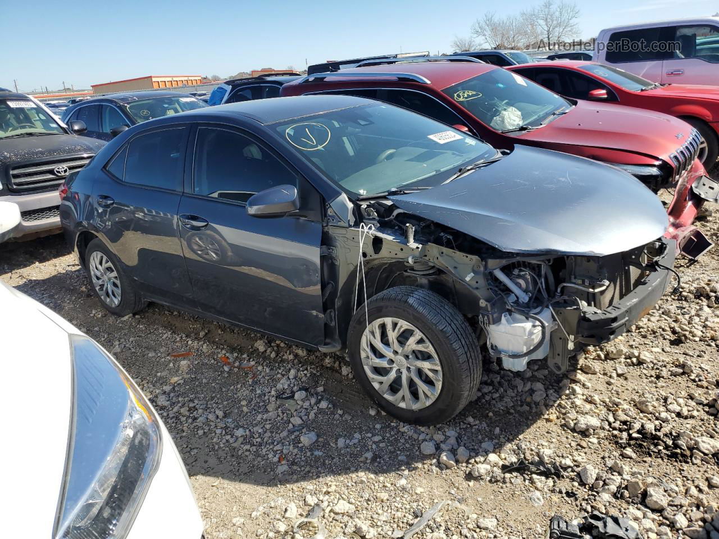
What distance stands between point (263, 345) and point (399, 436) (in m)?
1.50

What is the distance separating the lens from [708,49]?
31.3 ft

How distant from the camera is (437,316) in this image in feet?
9.59

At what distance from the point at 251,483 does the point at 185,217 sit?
1.85 m

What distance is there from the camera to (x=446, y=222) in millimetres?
2889

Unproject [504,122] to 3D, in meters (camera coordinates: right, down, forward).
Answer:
(1.44, -1.46, 5.70)

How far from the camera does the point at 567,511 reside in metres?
2.57

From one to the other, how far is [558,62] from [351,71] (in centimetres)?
348

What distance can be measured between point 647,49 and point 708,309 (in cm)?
776

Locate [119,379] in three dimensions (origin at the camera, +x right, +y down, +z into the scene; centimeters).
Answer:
(-85, 39, 205)

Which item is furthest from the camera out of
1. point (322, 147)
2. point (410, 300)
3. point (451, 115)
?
point (451, 115)

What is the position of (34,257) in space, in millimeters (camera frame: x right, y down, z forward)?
(-4070, -144, 7211)

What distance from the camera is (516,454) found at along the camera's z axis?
9.64 feet

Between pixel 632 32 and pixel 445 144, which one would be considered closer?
pixel 445 144

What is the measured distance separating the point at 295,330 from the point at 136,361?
1576 mm

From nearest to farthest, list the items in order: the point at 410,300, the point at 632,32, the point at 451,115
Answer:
the point at 410,300 → the point at 451,115 → the point at 632,32

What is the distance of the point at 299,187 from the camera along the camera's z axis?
337 cm

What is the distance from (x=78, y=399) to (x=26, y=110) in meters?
7.53

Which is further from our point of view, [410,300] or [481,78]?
[481,78]

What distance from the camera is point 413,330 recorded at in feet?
9.95

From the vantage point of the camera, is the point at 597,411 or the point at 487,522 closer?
the point at 487,522

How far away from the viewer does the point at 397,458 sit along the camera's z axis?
9.91 feet

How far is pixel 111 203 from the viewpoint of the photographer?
4.54 metres
